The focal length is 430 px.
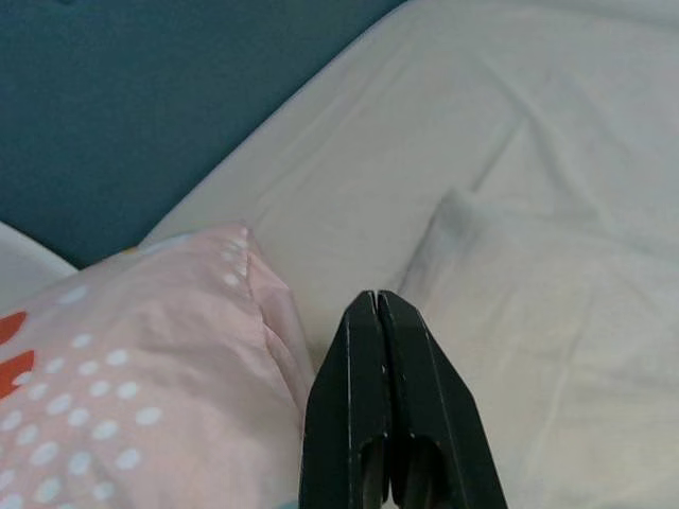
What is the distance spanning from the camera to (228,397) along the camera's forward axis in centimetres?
32.0

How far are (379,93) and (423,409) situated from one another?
0.76 metres

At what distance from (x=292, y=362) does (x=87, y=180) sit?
0.36m

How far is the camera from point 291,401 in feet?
1.14

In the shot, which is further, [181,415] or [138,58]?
[138,58]

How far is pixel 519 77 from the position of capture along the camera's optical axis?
735mm

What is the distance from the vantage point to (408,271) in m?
0.49

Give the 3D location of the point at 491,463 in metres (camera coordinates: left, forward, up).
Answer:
(-0.023, 0.066, -0.033)

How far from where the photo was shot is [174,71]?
1.874 ft

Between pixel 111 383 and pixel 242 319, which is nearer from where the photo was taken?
pixel 111 383

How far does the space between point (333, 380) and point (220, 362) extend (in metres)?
0.29

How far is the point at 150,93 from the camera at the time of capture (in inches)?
22.00

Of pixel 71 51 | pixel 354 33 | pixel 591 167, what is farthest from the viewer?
pixel 354 33

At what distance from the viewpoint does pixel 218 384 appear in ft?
1.07

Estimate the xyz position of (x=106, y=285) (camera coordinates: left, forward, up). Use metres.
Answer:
(0.200, 0.367, -0.032)

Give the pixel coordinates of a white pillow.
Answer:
(552, 319)

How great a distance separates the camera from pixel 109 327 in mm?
328

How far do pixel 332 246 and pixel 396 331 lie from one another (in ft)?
1.50
